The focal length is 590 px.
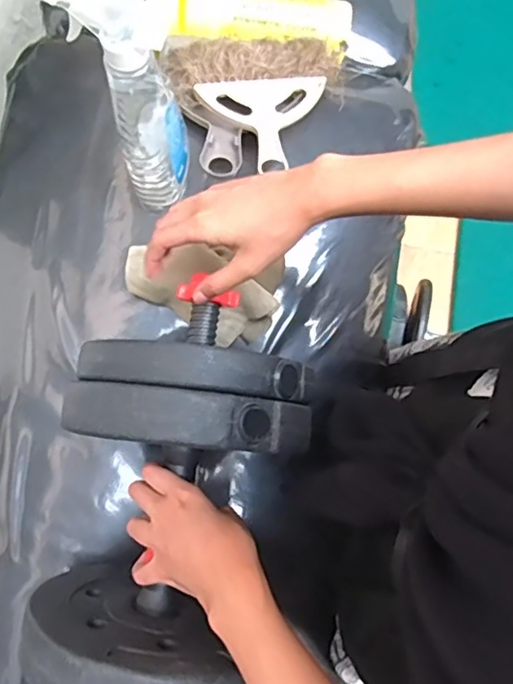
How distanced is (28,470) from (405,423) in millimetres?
343

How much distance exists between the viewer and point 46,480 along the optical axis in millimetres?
542

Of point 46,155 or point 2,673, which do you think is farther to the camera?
point 46,155

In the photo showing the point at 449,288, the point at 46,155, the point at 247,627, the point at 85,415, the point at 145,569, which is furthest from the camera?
the point at 449,288

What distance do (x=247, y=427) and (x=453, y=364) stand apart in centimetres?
15.8

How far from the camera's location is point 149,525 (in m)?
0.45

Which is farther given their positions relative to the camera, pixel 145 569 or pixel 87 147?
pixel 87 147

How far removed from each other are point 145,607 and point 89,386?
0.18 m

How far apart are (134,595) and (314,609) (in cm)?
17.9

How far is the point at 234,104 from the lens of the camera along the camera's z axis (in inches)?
22.30

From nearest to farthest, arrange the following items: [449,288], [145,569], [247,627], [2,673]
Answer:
1. [247,627]
2. [145,569]
3. [2,673]
4. [449,288]

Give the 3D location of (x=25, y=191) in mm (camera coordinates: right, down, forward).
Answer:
(-243, -158, 597)

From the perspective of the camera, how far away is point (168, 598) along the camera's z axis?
17.90 inches

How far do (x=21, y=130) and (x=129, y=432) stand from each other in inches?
15.38

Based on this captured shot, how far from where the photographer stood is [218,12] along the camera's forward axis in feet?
2.02

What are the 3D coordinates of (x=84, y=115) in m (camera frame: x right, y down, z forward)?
(-0.177, -0.234, 0.586)

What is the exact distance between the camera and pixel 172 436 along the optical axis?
0.38m

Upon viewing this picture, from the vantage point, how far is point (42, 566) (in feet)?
1.78

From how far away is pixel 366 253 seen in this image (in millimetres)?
626

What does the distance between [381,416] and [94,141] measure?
1.322 feet

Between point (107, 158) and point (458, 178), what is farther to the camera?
point (107, 158)

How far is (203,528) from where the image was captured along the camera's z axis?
16.27 inches

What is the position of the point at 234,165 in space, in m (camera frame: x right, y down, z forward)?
(-0.021, -0.170, 0.558)
